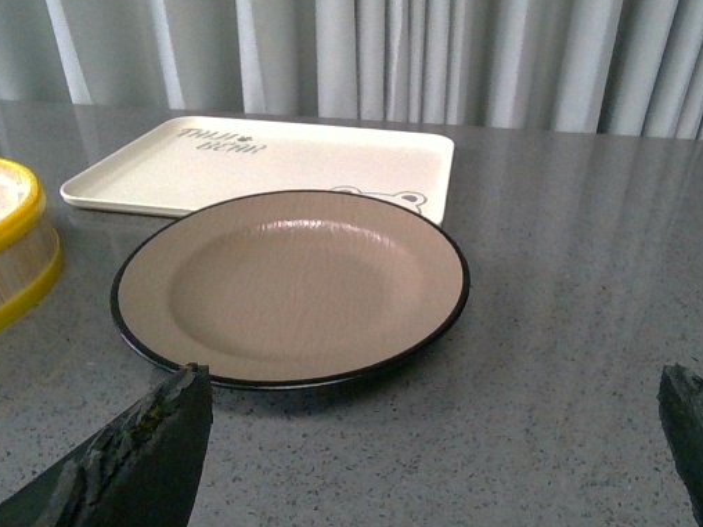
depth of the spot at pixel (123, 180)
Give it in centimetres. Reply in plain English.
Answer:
The spot at pixel (123, 180) lies at roughly 60.0 centimetres from the camera.
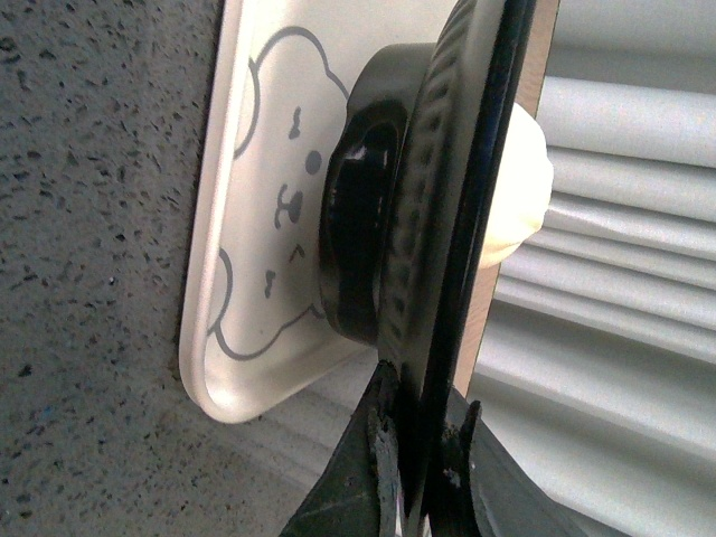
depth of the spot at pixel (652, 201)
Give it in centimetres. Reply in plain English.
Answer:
The spot at pixel (652, 201) lies at roughly 34.1 centimetres from the camera.
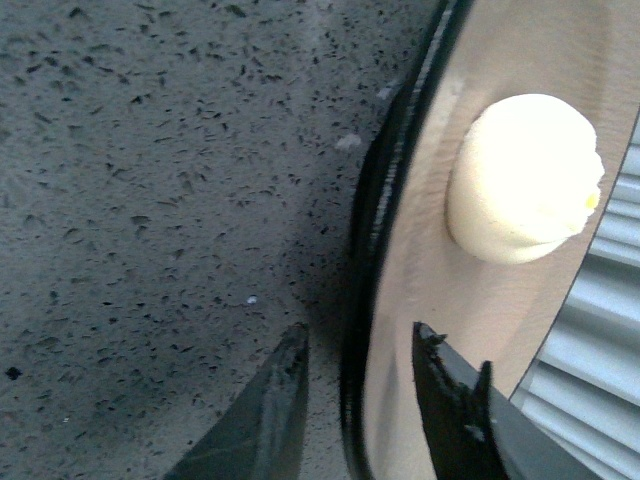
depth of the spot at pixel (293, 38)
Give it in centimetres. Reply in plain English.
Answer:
The spot at pixel (293, 38) lies at roughly 9.6 centimetres from the camera.
